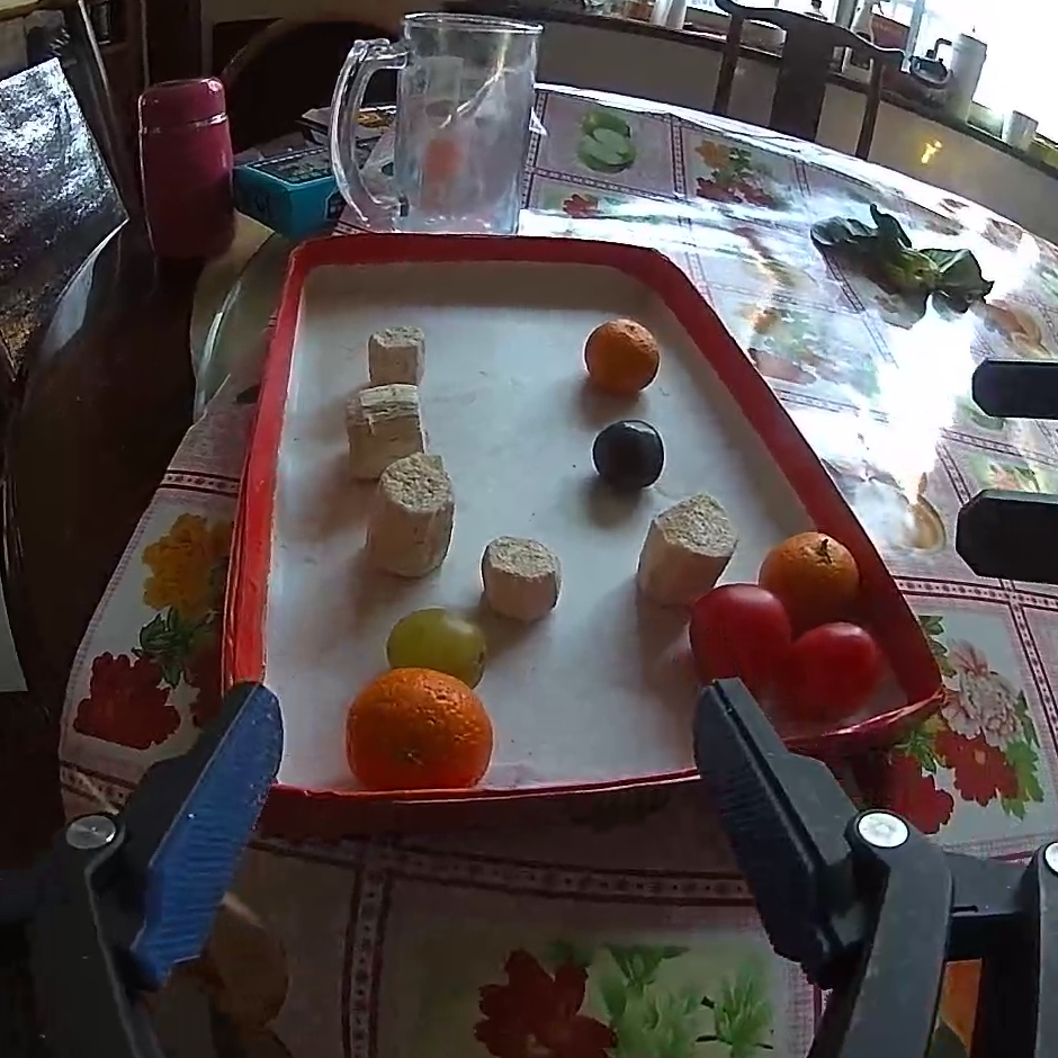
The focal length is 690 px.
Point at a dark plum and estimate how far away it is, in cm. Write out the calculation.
Pixel: (629, 454)
Endpoints: (628, 420), (628, 494)
Size in pixels = 494 - 420 = 74 px
True size ≈ 2.8 cm
Distance = focal length * true size / size in pixels = 690 * 2.8 / 74 = 26.1 cm
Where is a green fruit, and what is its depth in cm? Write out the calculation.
Pixel: (435, 645)
Endpoints: (390, 631), (486, 655)
Size in pixels = sqrt((486 - 390)^2 + (655 - 631)^2) = 99 px
True size ≈ 2.7 cm
Distance = focal length * true size / size in pixels = 690 * 2.7 / 99 = 18.8 cm
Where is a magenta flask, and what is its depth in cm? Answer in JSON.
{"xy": [185, 163], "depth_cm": 41.3}
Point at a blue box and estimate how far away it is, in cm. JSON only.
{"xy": [285, 191], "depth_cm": 40.1}
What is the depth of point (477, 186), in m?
0.372
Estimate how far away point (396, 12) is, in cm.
145.3
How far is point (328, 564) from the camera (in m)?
0.227
